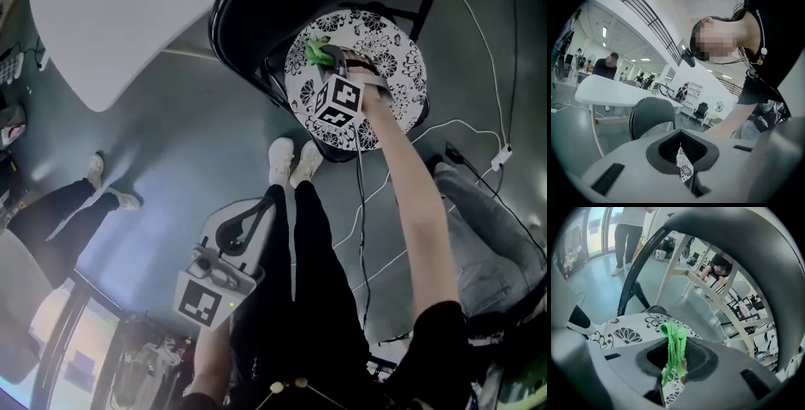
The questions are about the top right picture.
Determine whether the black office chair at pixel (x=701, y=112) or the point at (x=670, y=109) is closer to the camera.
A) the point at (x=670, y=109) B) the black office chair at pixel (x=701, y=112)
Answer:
A
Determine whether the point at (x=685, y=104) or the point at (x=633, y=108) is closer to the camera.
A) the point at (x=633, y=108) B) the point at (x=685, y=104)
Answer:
A
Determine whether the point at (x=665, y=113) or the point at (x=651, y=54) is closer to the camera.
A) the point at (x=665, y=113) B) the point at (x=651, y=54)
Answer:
A
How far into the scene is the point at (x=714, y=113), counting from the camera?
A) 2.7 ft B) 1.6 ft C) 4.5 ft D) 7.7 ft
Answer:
D
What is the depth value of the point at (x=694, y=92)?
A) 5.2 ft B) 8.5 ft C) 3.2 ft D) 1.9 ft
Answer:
B
